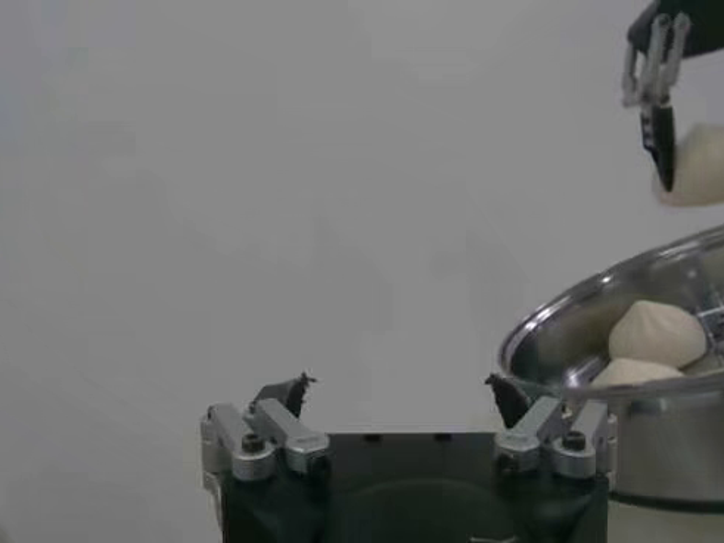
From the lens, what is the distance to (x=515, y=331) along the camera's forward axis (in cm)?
41.2

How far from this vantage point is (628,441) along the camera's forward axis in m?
0.25

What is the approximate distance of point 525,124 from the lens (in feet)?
1.95

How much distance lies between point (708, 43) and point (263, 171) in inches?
17.65

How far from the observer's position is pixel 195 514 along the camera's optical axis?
617 millimetres

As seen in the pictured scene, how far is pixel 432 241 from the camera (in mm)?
599

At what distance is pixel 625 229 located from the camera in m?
0.61

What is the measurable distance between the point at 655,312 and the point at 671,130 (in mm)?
159

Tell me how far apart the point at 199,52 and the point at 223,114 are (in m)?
0.08

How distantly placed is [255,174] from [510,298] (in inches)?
13.81

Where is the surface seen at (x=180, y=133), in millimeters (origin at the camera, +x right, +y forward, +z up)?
(-217, 586, 165)

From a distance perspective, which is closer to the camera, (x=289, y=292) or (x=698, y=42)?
(x=698, y=42)

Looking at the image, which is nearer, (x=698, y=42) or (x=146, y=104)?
(x=698, y=42)

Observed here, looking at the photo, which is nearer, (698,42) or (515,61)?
(698,42)

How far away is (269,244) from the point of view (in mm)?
596

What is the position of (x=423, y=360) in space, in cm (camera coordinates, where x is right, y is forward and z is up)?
(7.8, 61.0, -11.2)

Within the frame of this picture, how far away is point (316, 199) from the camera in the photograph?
59.4 cm

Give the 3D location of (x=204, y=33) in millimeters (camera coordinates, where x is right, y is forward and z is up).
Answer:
(-187, 578, 282)

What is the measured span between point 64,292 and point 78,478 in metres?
0.23

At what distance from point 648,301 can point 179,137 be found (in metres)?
0.53

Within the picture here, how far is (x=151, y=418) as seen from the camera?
23.95 inches
